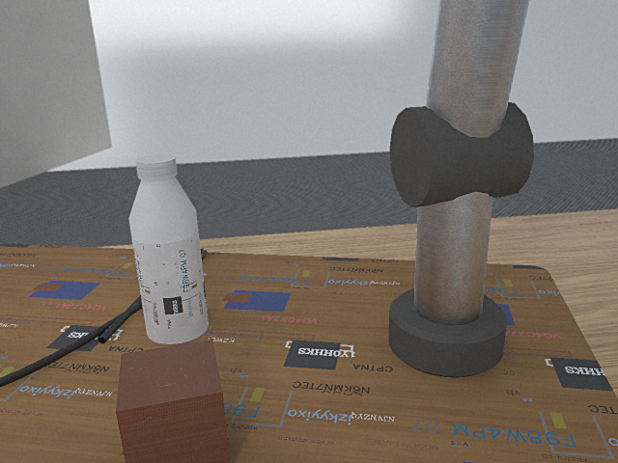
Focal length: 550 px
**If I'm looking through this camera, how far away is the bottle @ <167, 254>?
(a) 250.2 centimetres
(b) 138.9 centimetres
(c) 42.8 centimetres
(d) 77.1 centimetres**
(c) 42.8 centimetres

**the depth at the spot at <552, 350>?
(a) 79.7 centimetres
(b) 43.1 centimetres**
(b) 43.1 centimetres

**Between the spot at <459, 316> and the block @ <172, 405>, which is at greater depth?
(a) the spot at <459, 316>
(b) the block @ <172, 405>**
(a) the spot at <459, 316>

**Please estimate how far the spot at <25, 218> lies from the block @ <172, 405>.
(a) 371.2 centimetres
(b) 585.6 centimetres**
(a) 371.2 centimetres

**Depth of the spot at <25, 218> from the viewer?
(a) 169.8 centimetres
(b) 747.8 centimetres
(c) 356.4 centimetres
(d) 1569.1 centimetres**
(c) 356.4 centimetres

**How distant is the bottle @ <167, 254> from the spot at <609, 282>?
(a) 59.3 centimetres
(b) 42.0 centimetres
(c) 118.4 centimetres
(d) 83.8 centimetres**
(b) 42.0 centimetres

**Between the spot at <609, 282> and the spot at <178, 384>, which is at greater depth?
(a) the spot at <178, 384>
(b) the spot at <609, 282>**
(b) the spot at <609, 282>

